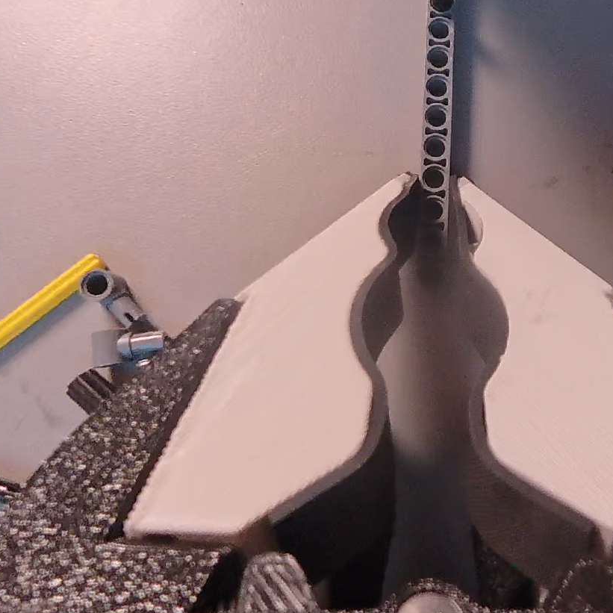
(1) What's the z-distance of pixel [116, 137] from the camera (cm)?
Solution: 16.3
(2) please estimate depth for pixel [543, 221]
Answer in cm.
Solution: 14.3
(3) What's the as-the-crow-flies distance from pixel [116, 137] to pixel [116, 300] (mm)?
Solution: 43
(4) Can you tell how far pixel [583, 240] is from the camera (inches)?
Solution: 5.5
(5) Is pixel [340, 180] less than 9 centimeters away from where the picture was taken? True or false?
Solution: false
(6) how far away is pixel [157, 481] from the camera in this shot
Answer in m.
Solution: 0.077
